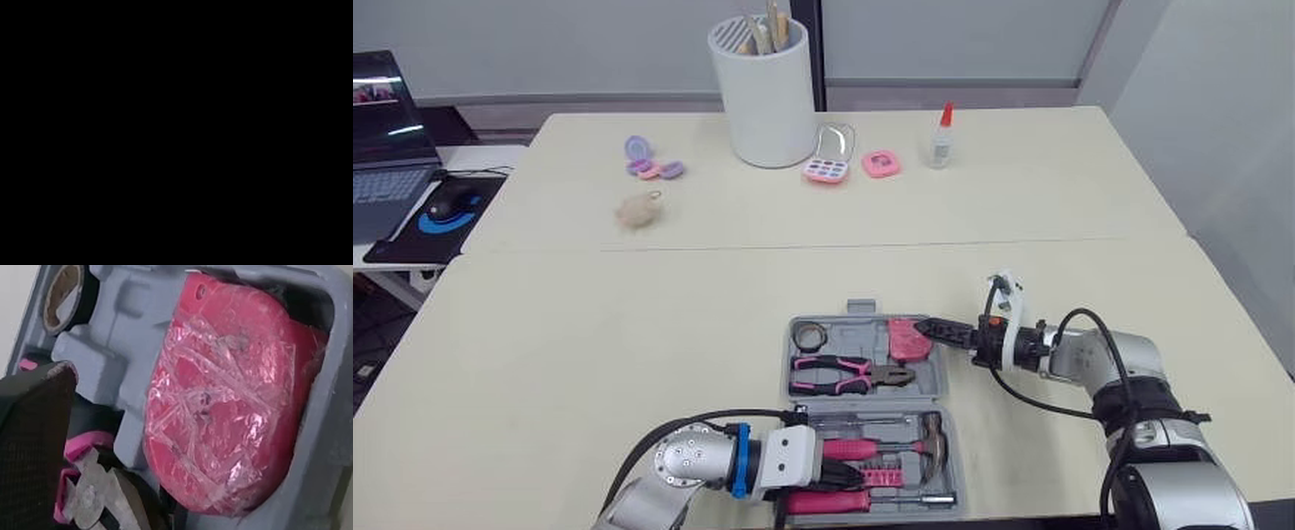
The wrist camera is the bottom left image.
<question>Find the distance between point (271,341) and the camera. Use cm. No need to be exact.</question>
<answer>Along the camera's viewing axis, point (271,341) is 11 cm out.</answer>
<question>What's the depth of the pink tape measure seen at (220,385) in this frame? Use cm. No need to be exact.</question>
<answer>The estimated depth of the pink tape measure seen at (220,385) from the camera is 12 cm.</answer>
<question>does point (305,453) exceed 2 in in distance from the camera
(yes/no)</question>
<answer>yes</answer>
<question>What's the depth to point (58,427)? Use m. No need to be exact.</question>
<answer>From the viewpoint of this photo, point (58,427) is 0.09 m away.</answer>
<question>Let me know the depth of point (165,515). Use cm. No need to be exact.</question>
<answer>Point (165,515) sits 15 cm from the camera.</answer>
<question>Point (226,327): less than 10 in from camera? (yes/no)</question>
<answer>yes</answer>
